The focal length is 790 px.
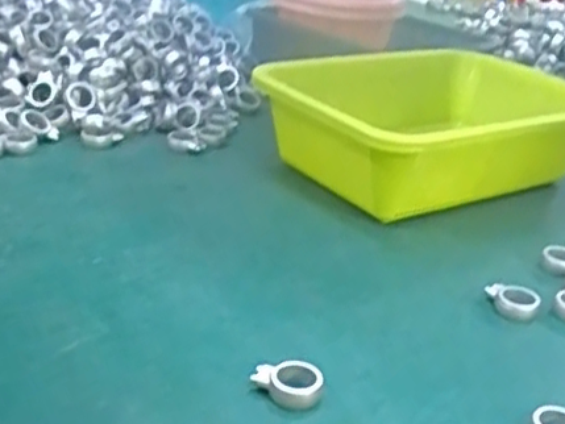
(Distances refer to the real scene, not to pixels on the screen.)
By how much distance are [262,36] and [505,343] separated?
542 millimetres

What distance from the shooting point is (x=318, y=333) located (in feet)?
1.458

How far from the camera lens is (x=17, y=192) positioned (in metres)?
0.567

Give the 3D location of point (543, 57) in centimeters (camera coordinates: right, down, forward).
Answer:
(31.6, -18.7, 95.2)

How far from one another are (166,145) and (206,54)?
17.9 cm

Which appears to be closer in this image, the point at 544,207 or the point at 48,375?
the point at 48,375

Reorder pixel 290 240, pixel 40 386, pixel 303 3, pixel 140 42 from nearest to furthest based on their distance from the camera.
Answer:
pixel 40 386 → pixel 290 240 → pixel 140 42 → pixel 303 3

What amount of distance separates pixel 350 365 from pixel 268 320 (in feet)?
0.189

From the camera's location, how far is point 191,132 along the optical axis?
2.295 ft

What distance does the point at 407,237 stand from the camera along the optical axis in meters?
0.572

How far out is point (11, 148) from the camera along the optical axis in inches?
25.06

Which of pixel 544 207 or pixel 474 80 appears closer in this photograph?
pixel 544 207

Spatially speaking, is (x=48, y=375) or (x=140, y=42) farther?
(x=140, y=42)

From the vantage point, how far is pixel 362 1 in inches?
34.17

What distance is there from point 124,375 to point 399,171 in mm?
246

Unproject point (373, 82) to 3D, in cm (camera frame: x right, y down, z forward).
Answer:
(8.2, -11.7, 71.4)

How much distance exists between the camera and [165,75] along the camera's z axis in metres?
0.774

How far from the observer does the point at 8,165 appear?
2.024 ft

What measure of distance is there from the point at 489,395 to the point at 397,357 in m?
0.052

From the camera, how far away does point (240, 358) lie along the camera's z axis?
408 mm

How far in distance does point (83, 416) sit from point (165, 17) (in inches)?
21.89

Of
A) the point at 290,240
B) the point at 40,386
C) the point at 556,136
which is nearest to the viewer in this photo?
the point at 40,386

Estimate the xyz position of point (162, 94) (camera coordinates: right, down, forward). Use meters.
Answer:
(-0.114, -0.112, 0.762)
